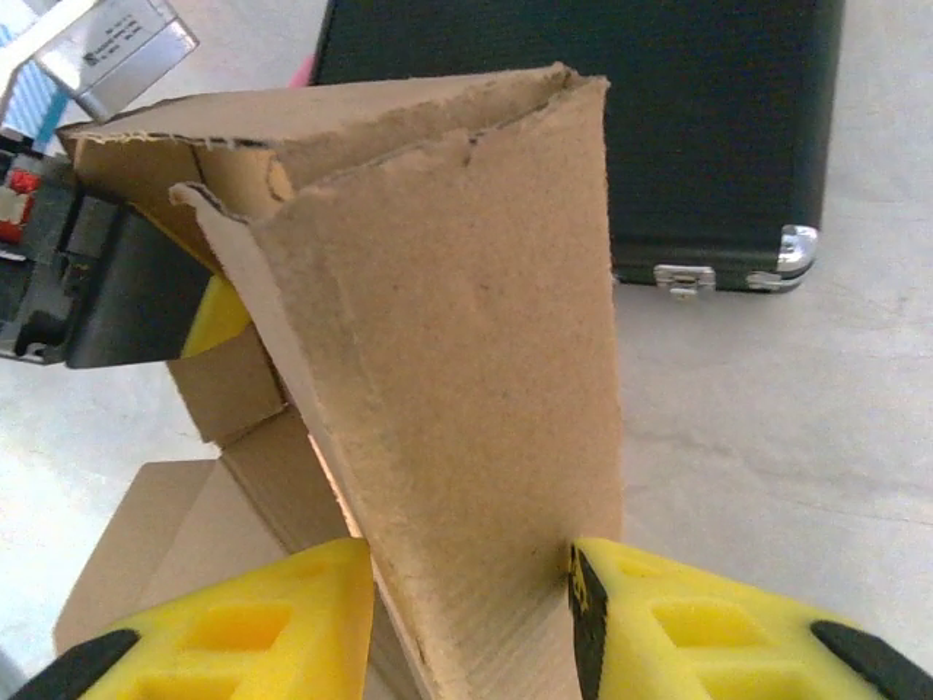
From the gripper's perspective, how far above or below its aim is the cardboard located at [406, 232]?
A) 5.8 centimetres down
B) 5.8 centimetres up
B
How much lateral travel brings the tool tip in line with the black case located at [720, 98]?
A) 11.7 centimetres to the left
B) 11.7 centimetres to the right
B
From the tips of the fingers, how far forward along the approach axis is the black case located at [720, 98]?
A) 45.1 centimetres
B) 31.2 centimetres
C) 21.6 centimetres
C
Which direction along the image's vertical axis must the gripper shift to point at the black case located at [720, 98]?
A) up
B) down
A
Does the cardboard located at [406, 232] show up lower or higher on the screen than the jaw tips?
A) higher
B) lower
A
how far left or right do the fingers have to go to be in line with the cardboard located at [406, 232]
0.7 centimetres to the left
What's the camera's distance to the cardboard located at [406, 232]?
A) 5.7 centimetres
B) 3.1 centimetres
A
